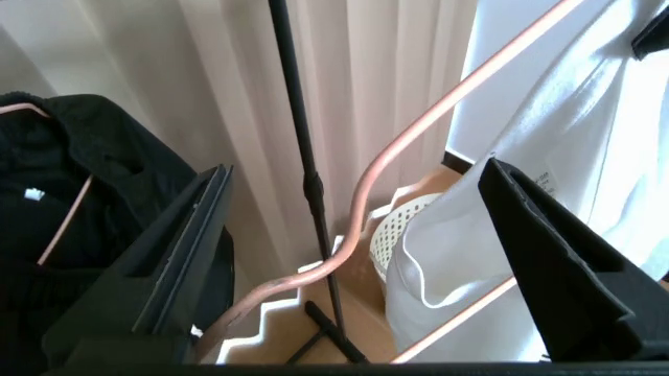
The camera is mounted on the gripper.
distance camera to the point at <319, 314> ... 122.4 centimetres
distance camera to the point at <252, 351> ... 116.5 centimetres
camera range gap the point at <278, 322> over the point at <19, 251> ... 92.0 centimetres
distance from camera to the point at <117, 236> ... 38.5 centimetres
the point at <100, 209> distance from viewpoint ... 38.4 centimetres
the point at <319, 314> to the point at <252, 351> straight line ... 25.9 centimetres
